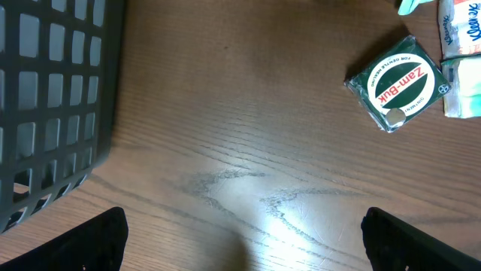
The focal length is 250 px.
Q1. How far would my fingertips travel in a straight line to get to the small green Zam-Buk box at column 401, row 83?
A1. 8.0 inches

